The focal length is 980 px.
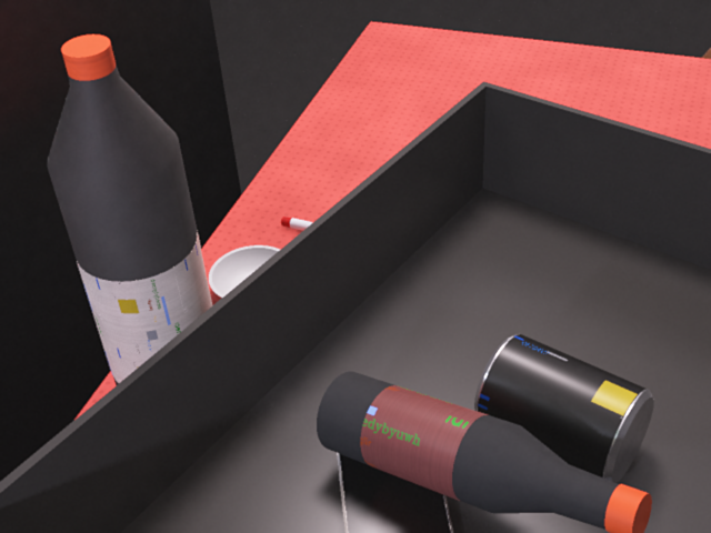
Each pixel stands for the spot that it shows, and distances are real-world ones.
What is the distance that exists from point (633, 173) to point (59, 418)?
75.2 cm

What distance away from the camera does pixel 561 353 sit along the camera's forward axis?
71.2 centimetres

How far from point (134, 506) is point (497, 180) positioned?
1.577ft

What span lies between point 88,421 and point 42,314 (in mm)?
548

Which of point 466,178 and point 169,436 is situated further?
point 466,178

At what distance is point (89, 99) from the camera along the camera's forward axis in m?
0.611

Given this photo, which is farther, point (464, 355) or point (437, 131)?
point (437, 131)

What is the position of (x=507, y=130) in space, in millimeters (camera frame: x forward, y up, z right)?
(930, 130, 144)

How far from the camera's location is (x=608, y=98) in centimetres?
111.5

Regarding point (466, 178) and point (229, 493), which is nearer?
point (229, 493)

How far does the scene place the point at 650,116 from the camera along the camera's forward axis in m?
1.081

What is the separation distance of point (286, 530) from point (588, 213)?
0.429m

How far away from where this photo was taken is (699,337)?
81.2 centimetres

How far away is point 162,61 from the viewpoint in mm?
1288

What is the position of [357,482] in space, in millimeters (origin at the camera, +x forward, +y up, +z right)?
(708, -157, 1)

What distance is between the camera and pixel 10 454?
44.33 inches

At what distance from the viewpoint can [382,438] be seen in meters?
0.665
